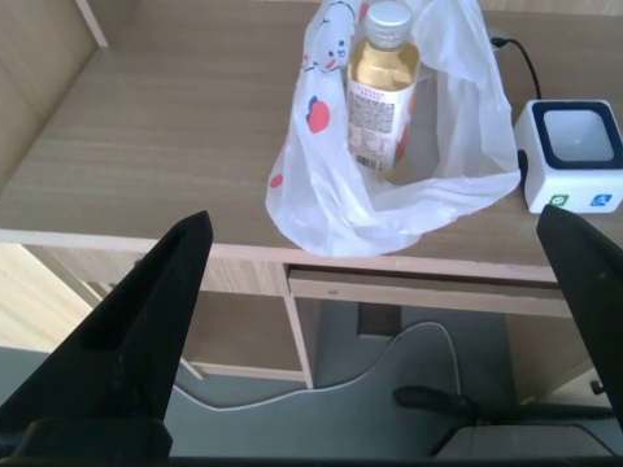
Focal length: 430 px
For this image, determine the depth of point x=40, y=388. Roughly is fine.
7 centimetres

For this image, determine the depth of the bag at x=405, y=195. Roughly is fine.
34 centimetres

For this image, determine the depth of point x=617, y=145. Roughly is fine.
42 centimetres

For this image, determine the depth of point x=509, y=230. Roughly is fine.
44 centimetres

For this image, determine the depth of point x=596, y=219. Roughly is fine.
44 centimetres

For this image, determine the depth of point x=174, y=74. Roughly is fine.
60 centimetres

